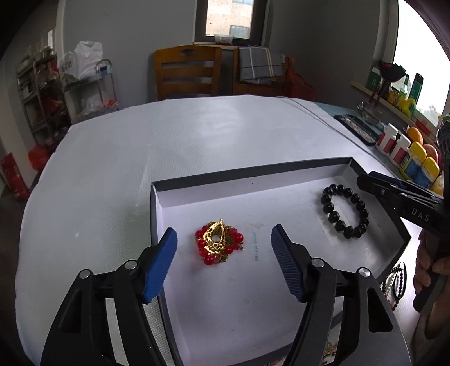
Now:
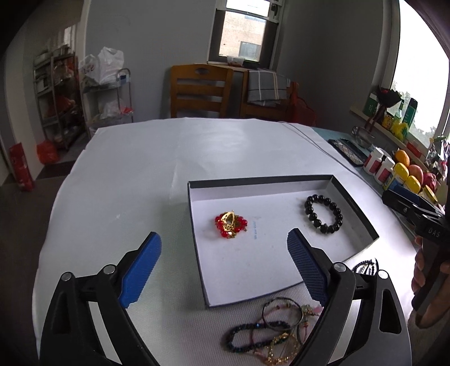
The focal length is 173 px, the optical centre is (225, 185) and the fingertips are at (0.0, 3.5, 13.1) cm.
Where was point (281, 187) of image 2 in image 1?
[287, 177]
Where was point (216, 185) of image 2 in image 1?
[196, 184]
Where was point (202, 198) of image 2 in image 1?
[178, 203]
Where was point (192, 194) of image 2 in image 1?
[160, 199]
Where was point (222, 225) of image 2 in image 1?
[204, 246]
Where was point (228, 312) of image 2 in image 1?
out of view
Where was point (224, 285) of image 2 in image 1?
[210, 336]
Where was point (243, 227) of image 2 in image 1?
[236, 245]
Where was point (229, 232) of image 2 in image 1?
[217, 256]
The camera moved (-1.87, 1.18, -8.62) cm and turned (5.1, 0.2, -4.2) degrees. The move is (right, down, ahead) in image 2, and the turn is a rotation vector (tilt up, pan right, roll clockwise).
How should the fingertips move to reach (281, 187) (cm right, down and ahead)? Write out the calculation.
In image 1: (287, 177)
Lens distortion: small
Corrected for the turn = (287, 177) rotated by (-5.1, -0.2, 4.2) degrees = (286, 197)
Parallax in y = 197 - 187 = 10 px
Pixels from centre = 197 - 185 = 12 px
Depth = (focal length * move down - pixels from centre * move ahead) / parallax = (173 * 1.18 - 12 * (-8.62)) / 10 = (204.14 - (-103.44)) / 10 = 307.58 / 10 = 30.8 cm
Right of the camera ≈ 10.3 cm
Down from the camera ≈ 0.3 cm
From the fingertips = (right, down, depth) - fingertips = (10.3, 0.3, 30.8) - (0.0, 3.5, 13.1) = (10.3, -3.2, 17.7) cm
Between the fingers? no
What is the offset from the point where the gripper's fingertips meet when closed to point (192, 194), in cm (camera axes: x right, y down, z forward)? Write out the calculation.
In image 1: (160, 199)
Lens distortion: small
Corrected for the turn = (160, 199) rotated by (-5.1, -0.2, 4.2) degrees = (157, 210)
Parallax in x = 157 - 192 = -35 px
Pixels from centre = 157 - 225 = -68 px
Depth = (focal length * move right - pixels from centre * move ahead) / parallax = (173 * (-1.87) - (-68) * (-8.62)) / (-35) = (-323.51 - 586.16) / (-35) = -909.67 / (-35) = 26.0 cm
Right of the camera = (x - centre x) * depth / focal length = (192 - 225) * 26.0 / 173 = -5.0 cm
Down from the camera = (y - centre y) * depth / focal length = (194 - 185) * 26.0 / 173 = 1.4 cm
From the fingertips = (right, down, depth) - fingertips = (-5.0, 1.4, 26.0) - (0.0, 3.5, 13.1) = (-5.0, -2.1, 12.9) cm
Between the fingers? no
